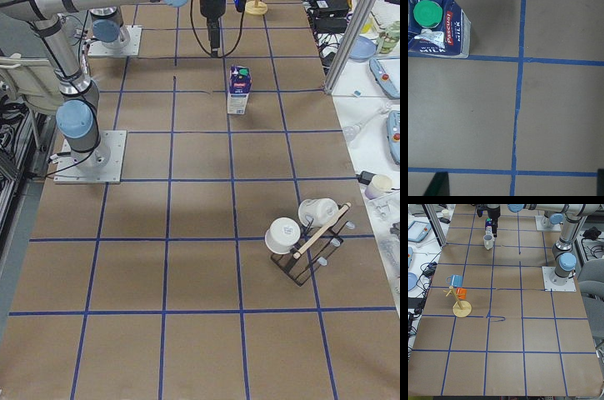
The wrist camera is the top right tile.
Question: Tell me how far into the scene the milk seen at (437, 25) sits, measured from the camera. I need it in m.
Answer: Approximately 0.296 m

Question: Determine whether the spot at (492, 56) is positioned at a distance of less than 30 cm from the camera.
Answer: No

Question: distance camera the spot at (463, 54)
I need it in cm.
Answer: Approximately 43.0 cm

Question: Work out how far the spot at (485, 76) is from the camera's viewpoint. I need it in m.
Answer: Approximately 0.498 m

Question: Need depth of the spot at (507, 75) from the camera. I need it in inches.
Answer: Approximately 19.7 in

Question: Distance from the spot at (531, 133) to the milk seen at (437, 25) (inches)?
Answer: Approximately 12.3 in

